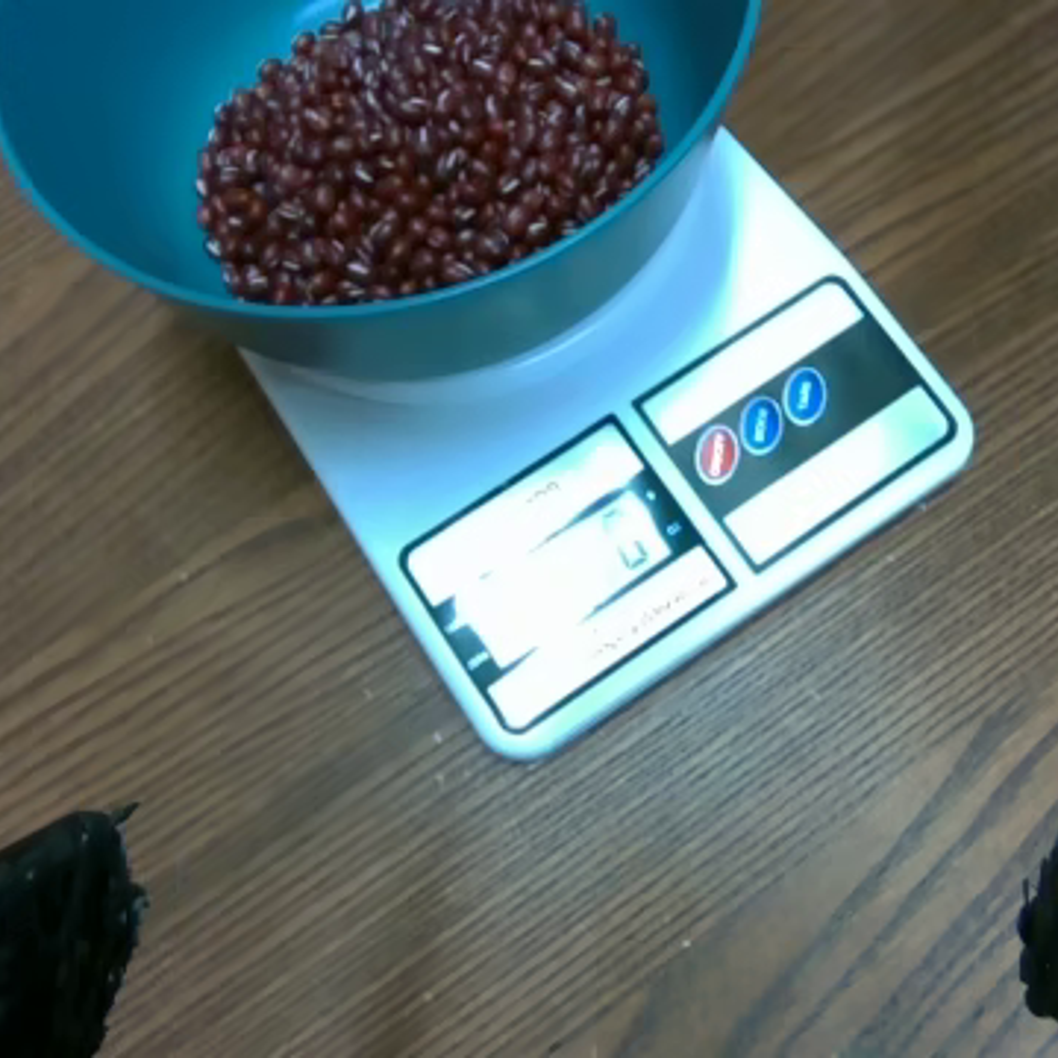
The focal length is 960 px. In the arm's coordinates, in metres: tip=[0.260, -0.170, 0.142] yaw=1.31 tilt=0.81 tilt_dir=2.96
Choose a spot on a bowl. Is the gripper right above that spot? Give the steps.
Bowl: pixel (110, 74)
Where the gripper would land: (640, 879)
Gap right in the picture ~ -0.129 m
Gap up in the picture ~ 0.184 m
Picture right, in the arm's axes = (cos(yaw), sin(yaw)) = (cos(1.31), sin(1.31)) = (0.258, 0.966)
Picture up, in the arm's axes = (-sin(yaw), cos(yaw)) = (-0.966, 0.258)
Move = gap right * picture right + gap up * picture up = -0.129 * (0.258, 0.966) + 0.184 * (-0.966, 0.258) = (-0.211, -0.077) m
Target = tip + move = (0.260, -0.170) + (-0.211, -0.077) = (0.049, -0.247) m
Distance to move = sqrt((-0.211)**2 + (-0.077)**2) = 0.225 m
Lined up (within 0.02 m)? 0.225 >= 0.02, so no
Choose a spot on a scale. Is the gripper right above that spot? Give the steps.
Scale: pixel (592, 495)
Where the gripper would land: (640, 879)
Gap right in the picture ~ -0.011 m
Gap up in the picture ~ 0.093 m
Picture right, in the arm's axes = (cos(yaw), sin(yaw)) = (cos(1.31), sin(1.31)) = (0.258, 0.966)
Picture up, in the arm's axes = (-sin(yaw), cos(yaw)) = (-0.966, 0.258)
Move = gap right * picture right + gap up * picture up = -0.011 * (0.258, 0.966) + 0.093 * (-0.966, 0.258) = (-0.093, 0.013) m
Target = tip + move = (0.260, -0.170) + (-0.093, 0.013) = (0.167, -0.157) m
Distance to move = sqrt((-0.093)**2 + 0.013**2) = 0.094 m
Lined up (within 0.02 m)? 0.094 >= 0.02, so no
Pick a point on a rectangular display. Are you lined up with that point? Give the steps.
Rectangular display: pixel (568, 571)
Where the gripper would land: (640, 879)
Gap right in the picture ~ -0.017 m
Gap up in the picture ~ 0.073 m
Picture right, in the arm's axes = (cos(yaw), sin(yaw)) = (cos(1.31), sin(1.31)) = (0.258, 0.966)
Picture up, in the arm's axes = (-sin(yaw), cos(yaw)) = (-0.966, 0.258)
Move = gap right * picture right + gap up * picture up = -0.017 * (0.258, 0.966) + 0.073 * (-0.966, 0.258) = (-0.075, 0.002) m
Target = tip + move = (0.260, -0.170) + (-0.075, 0.002) = (0.185, -0.168) m
Distance to move = sqrt((-0.075)**2 + 0.002**2) = 0.075 m
Lined up (within 0.02 m)? 0.075 >= 0.02, so no
